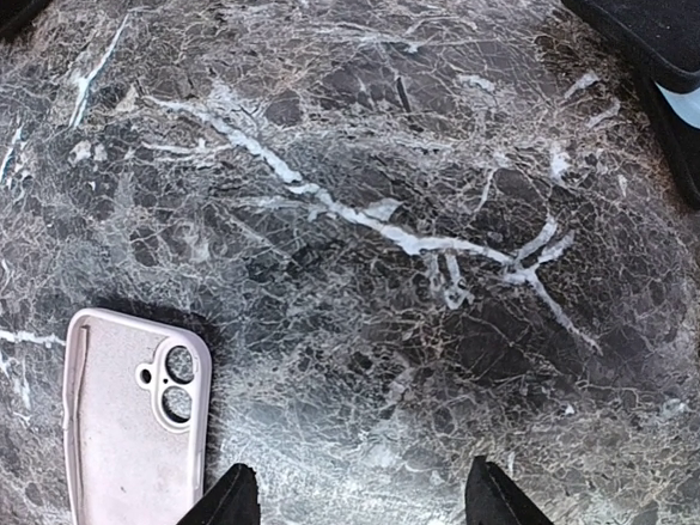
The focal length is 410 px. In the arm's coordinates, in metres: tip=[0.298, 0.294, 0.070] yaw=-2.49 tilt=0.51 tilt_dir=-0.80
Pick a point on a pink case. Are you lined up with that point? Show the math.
Pink case: pixel (132, 461)
Where the gripper would land: (374, 421)
Error right in the image ≈ -0.111 m
Error up in the image ≈ -0.029 m
Image right, in the arm's axes = (cos(yaw), sin(yaw)) = (cos(-2.49), sin(-2.49)) = (-0.795, -0.606)
Image up, in the arm's axes = (-sin(yaw), cos(yaw)) = (0.606, -0.795)
Move = error right × image right + error up × image up = -0.111 × (-0.795, -0.606) + (-0.029) × (0.606, -0.795) = (0.071, 0.090) m
Target = tip + move = (0.298, 0.294) + (0.071, 0.090) = (0.369, 0.384) m
Length of the move = √(0.071² + 0.090²) = 0.115 m
Lined up (within 0.02 m)? 0.115 ≥ 0.02, so no
